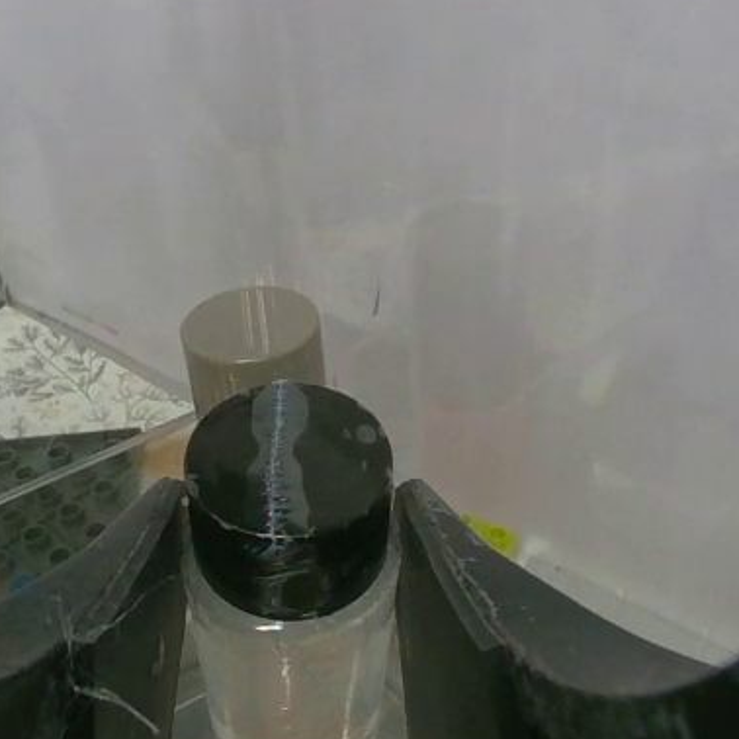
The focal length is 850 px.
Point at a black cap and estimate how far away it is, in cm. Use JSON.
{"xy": [290, 444], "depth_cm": 12.1}
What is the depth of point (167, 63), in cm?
40.5
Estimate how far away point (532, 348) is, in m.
0.35
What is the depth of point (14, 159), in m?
0.55
